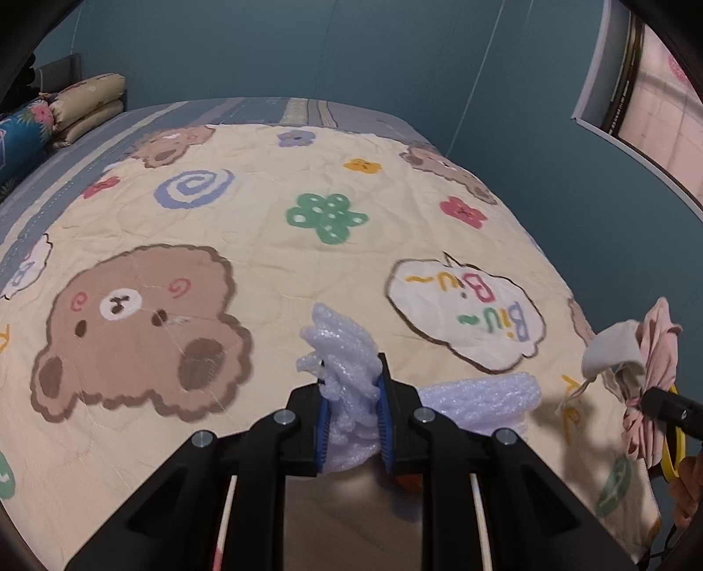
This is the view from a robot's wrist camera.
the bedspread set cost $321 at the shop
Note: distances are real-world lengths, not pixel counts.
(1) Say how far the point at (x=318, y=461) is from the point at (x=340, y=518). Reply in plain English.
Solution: The distance is about 3.9 inches.
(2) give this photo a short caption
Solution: gripper holding pale wrap over a bear-print bed
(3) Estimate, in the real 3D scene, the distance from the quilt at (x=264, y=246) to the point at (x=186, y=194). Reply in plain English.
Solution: Somewhere around 6.2 inches.
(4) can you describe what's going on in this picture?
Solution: a black gripper is holding some crinkly, pale lavender wrap above a bed covered in a cream bedspread with brown bears, flowers and swirls. the walls are blue-green and there's a window on the right. at the right edge, a hand and another tool are partly visible near some pink and white cloth.
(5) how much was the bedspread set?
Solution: $321
